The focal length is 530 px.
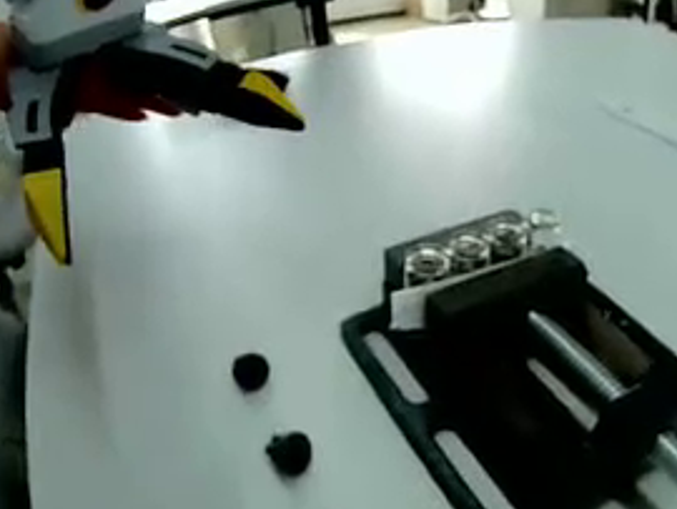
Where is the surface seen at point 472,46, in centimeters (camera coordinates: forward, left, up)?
(76.7, -19.6, 32.9)

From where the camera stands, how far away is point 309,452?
209mm

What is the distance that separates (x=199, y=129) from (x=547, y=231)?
425 millimetres

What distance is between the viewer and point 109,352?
0.283m

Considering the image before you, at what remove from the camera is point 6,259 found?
47.86 inches

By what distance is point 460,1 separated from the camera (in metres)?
4.032

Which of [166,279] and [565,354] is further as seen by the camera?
[166,279]

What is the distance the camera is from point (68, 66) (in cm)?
24.5

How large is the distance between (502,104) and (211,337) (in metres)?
0.406

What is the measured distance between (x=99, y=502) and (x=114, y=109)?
0.713 ft

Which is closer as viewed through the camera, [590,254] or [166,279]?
[590,254]

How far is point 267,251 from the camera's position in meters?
0.344

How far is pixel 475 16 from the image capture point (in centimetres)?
407.4

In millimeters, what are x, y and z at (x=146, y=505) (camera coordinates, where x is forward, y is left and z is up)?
(200, 86, -103)

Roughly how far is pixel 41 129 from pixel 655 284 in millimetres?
347

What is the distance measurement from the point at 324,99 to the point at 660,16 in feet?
12.462

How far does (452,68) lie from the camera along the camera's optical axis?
2.162 feet

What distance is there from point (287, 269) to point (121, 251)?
0.138m

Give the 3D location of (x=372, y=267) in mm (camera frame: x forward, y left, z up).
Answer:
(318, -20, -8)

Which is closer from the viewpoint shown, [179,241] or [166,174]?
[179,241]

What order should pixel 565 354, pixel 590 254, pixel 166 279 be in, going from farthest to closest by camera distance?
pixel 166 279 → pixel 590 254 → pixel 565 354

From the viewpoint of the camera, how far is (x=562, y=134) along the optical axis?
46.2 cm

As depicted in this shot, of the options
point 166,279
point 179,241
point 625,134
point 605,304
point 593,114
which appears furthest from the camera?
point 593,114
